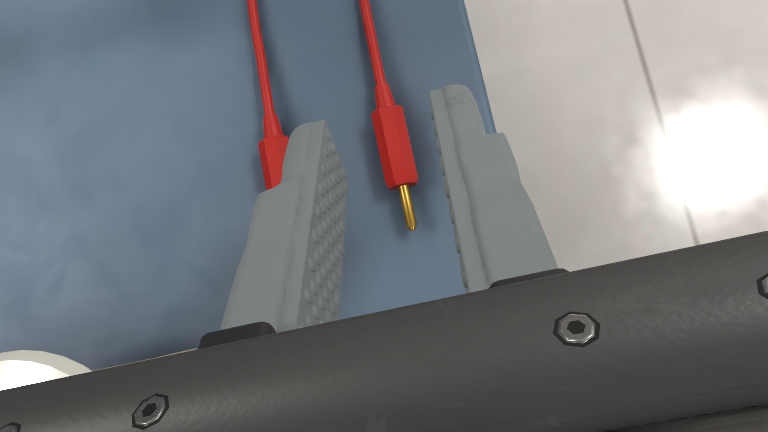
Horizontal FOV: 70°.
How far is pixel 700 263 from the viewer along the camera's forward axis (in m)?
0.061

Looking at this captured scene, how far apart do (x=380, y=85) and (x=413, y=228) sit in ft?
0.183

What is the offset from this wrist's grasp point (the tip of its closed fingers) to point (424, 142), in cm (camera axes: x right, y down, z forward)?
(1.5, -0.6, 6.1)

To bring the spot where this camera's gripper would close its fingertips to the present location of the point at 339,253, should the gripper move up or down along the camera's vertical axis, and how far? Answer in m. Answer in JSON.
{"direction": "down", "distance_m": 0.030}

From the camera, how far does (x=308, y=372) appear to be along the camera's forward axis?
6.4cm

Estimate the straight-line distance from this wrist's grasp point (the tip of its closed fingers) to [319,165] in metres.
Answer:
0.029

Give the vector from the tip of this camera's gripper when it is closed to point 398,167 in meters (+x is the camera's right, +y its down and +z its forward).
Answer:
(0.005, 0.004, 0.049)

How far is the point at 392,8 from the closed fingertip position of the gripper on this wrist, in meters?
0.093

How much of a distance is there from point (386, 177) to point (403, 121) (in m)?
0.022

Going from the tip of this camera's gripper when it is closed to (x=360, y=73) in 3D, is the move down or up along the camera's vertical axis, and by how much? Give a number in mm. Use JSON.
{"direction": "up", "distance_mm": 35}

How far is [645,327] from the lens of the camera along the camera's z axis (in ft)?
0.185

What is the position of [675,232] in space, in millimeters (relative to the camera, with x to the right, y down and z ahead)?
(476, 27, 899)

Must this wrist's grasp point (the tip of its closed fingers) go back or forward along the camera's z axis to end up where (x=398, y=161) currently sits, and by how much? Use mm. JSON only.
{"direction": "forward", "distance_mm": 49}

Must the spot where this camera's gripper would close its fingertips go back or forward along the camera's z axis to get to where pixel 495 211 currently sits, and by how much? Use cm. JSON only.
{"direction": "back", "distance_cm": 5.5}

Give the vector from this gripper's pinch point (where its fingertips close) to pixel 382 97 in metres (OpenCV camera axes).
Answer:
(-0.001, -0.023, 0.056)

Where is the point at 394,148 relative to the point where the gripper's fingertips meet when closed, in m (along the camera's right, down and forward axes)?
(0.003, -0.003, 0.050)

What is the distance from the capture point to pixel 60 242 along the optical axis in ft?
0.775

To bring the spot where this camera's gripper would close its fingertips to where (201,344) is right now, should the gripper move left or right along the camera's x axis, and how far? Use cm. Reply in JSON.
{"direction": "left", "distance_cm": 2.9}

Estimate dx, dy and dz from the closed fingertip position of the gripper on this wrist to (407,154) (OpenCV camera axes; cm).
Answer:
(0.8, -0.1, 5.1)
